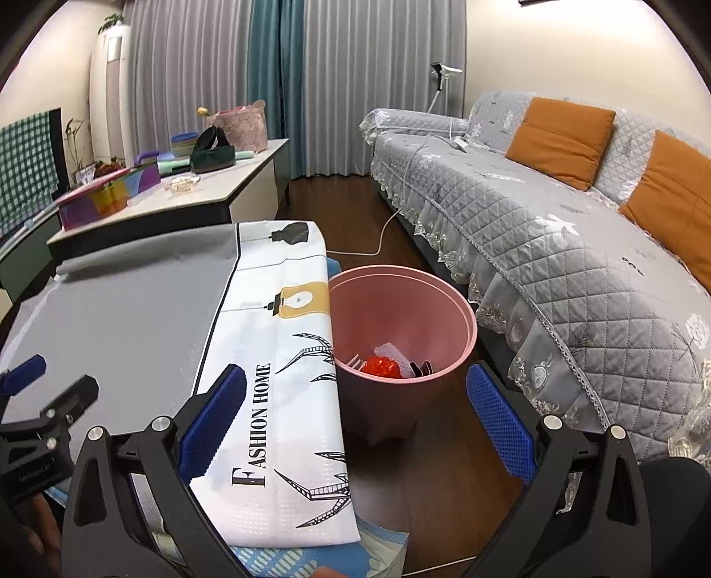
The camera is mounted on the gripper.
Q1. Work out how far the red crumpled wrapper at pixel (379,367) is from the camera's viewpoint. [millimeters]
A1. around 494 millimeters

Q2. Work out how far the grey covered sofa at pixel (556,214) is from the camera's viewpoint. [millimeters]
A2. around 387 millimeters

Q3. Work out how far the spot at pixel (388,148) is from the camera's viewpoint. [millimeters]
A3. around 1242 millimeters

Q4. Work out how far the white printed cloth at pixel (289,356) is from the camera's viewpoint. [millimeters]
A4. around 261 millimeters

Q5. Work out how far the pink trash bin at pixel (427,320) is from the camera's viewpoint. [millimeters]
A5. around 493 millimeters

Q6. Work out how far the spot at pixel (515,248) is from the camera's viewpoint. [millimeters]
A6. around 446 millimeters

